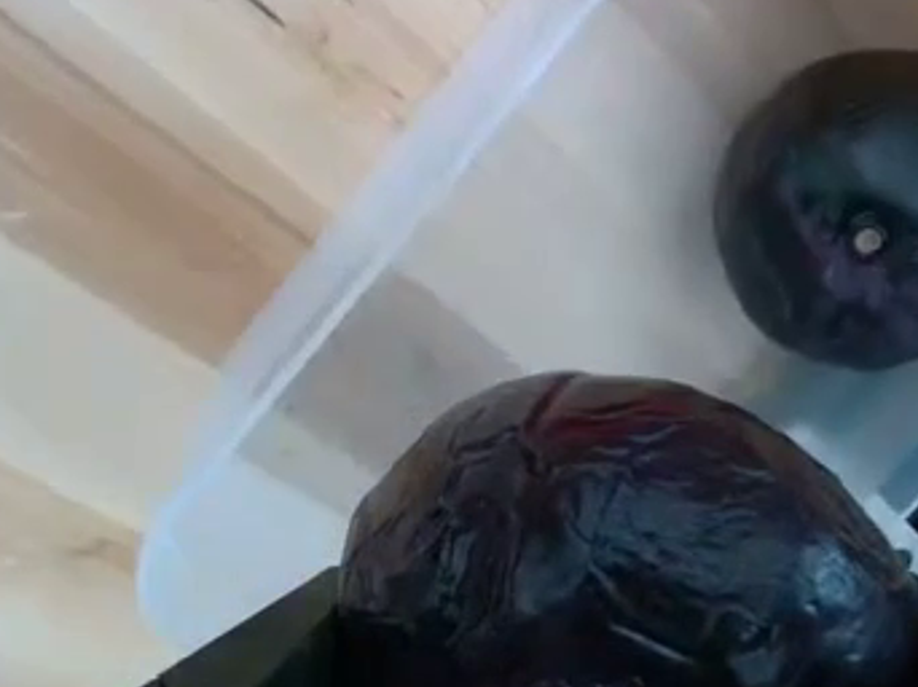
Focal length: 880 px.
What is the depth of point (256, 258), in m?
0.185
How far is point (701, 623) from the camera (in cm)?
7.6
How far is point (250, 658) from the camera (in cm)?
7.8
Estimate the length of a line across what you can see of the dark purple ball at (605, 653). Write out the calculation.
Actual span ≈ 5.5 cm
Endpoints: (342, 644), (910, 664)
Apparent span = √((910 − 342)² + (664 − 644)²) = 568 px
